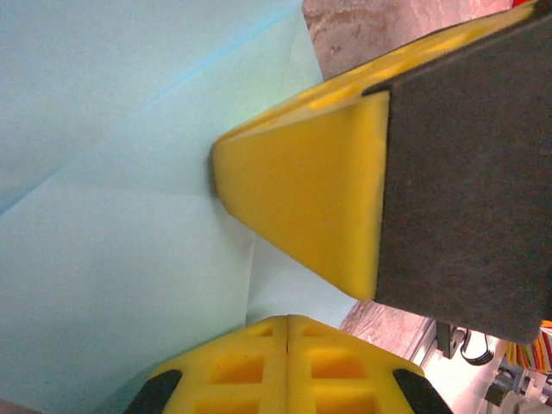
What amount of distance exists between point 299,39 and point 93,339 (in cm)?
8.2

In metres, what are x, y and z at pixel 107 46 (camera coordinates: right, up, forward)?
(-0.029, 0.027, 0.056)

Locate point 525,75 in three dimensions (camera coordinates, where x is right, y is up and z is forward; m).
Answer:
(0.033, 0.017, 0.044)

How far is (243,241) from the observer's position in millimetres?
89

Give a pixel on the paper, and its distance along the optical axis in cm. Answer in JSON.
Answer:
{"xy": [112, 216], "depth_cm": 6.2}

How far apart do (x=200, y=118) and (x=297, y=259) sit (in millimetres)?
36

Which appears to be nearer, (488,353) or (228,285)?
(228,285)

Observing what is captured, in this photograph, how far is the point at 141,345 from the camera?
0.226ft

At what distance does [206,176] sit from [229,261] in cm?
2.3

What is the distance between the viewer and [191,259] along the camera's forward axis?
7.4cm

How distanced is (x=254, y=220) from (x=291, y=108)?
0.080 feet

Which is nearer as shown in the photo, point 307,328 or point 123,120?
point 123,120

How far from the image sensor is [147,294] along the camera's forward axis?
6.7 cm

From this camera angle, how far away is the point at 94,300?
60 mm

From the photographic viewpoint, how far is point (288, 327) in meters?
0.082

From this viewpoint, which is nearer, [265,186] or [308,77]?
[265,186]

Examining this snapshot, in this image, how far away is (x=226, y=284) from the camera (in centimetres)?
8.6

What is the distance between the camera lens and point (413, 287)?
5.7 centimetres
